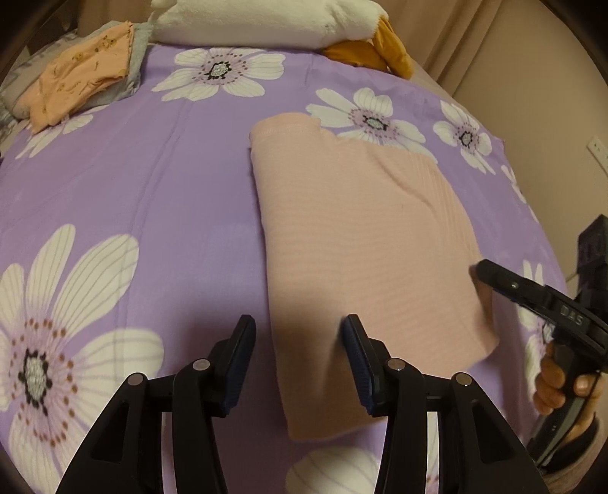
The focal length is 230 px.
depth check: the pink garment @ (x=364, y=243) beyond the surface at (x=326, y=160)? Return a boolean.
false
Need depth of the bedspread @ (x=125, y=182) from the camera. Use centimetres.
15.9 cm
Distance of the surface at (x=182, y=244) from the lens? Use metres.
0.145 m
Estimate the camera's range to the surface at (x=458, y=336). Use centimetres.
13.4 cm
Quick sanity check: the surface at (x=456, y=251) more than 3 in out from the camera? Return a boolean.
true
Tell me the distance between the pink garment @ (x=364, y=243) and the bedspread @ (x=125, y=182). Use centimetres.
20.9 cm
